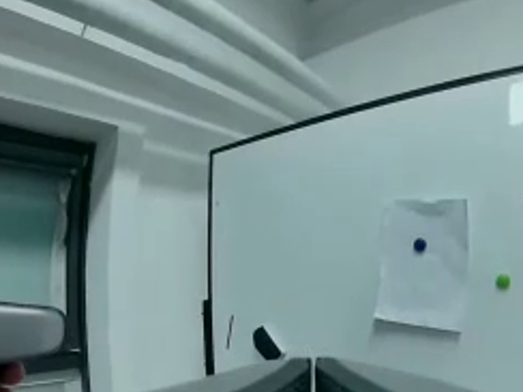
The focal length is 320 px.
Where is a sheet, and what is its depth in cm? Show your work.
Pixel: (427, 266)
Endpoints: (419, 329), (427, 200)
Apparent size = sqrt((427 - 419)**2 + (329 - 200)**2) = 129 px
Actual size ~ 30.6 cm
Distance from the camera = focal length * actual size / apparent size = 320 * 30.6 / 129 = 75.9 cm
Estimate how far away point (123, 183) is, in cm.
108.5
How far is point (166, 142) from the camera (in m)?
1.272
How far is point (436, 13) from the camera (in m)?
1.525
